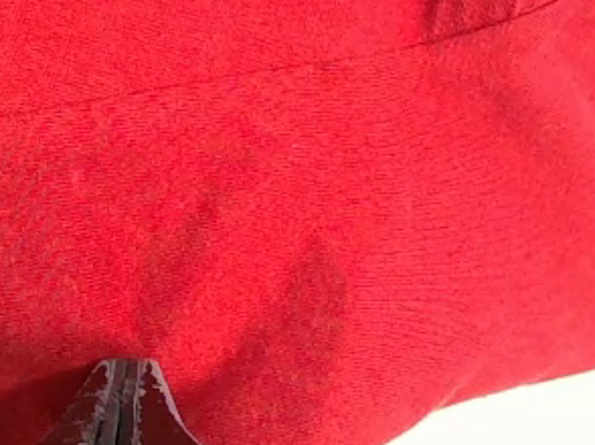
What's the distance from my viewpoint to the spot at pixel <49, 286>?
a) 14.8 centimetres b) 69.3 centimetres c) 32.0 centimetres
Answer: a
Straight-line distance, the spot at pixel <71, 73> to the spot at pixel <470, 373>?
a) 12.5 centimetres b) 24.0 centimetres c) 87.8 centimetres d) 45.9 centimetres
Answer: a
Report the depth value at the spot at pixel <148, 33>.
a) 15.3 centimetres b) 25.1 centimetres
Answer: a
the depth at the spot at pixel <587, 371>?
a) 24.5 centimetres b) 11.1 centimetres
Answer: a
What is the depth value of the spot at pixel <71, 73>?
a) 65.6 centimetres b) 24.2 centimetres c) 14.7 centimetres d) 39.8 centimetres
Answer: c
which one closer to camera, the spot at pixel <470, 373> or the spot at pixel <276, 357>?
a) the spot at pixel <470, 373> b) the spot at pixel <276, 357>
Answer: b
